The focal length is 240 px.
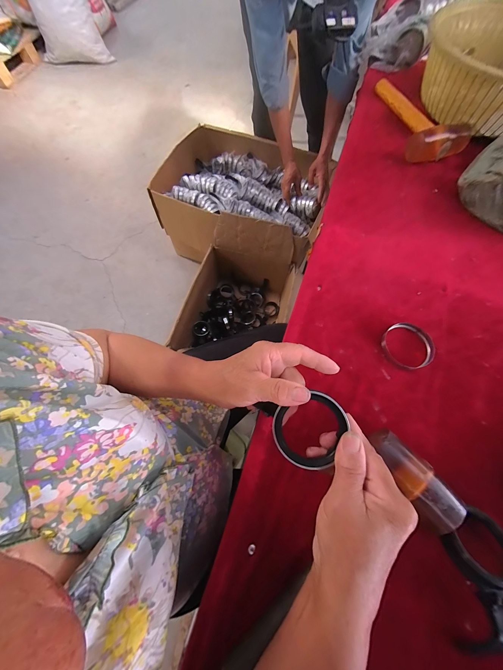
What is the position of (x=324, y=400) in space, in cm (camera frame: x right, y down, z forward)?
(7.1, 6.3, 23.4)

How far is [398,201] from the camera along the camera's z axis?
19.65 inches

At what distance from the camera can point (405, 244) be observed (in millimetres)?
456

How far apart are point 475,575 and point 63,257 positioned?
1.879 meters

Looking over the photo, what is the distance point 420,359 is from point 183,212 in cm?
99.5

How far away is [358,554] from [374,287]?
0.367 meters

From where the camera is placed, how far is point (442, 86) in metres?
0.545

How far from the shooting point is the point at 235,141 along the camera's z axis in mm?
1152

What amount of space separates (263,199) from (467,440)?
1.004 metres

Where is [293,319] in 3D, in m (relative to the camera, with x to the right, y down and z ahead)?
(0.068, -0.025, 0.389)

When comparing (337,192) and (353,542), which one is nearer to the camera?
(353,542)

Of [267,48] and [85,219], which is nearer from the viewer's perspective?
[267,48]

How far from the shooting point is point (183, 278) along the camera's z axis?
4.301ft

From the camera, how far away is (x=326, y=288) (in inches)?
16.22

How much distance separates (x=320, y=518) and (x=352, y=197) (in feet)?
1.792

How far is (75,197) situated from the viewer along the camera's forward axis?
155.9 cm

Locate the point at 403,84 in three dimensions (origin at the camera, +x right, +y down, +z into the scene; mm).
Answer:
(434, -715, 690)

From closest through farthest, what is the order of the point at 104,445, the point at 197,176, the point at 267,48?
the point at 104,445 < the point at 267,48 < the point at 197,176

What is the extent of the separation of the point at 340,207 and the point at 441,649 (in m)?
0.626

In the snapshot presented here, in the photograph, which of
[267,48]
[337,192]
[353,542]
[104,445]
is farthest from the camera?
[267,48]

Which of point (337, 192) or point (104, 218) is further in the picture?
point (104, 218)

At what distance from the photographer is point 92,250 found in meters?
1.371

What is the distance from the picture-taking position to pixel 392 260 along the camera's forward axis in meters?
0.441
